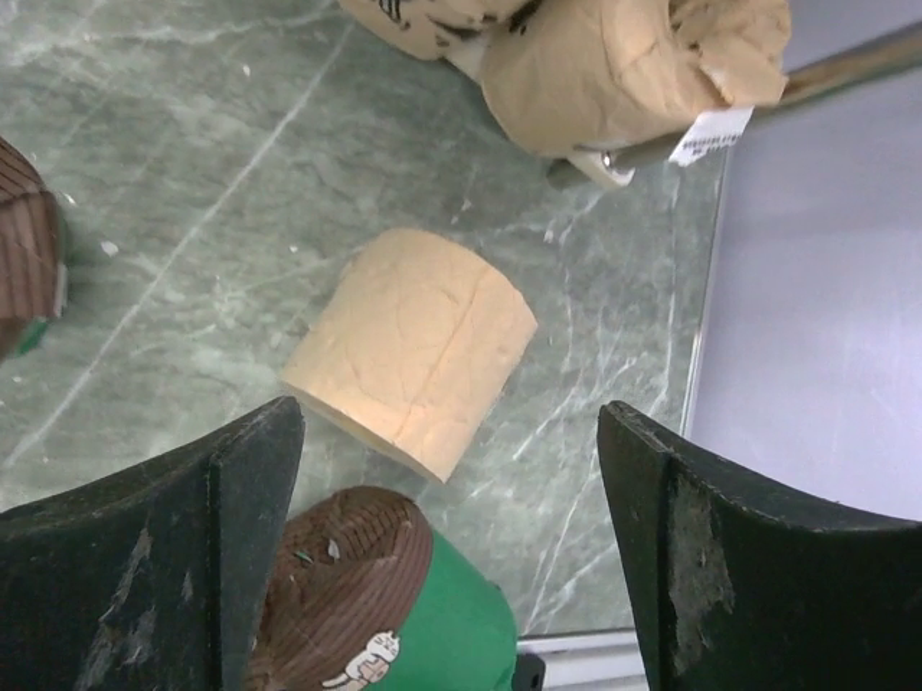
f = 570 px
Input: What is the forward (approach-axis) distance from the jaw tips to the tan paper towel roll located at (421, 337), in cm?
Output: 9.8
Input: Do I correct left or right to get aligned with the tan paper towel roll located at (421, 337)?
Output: left
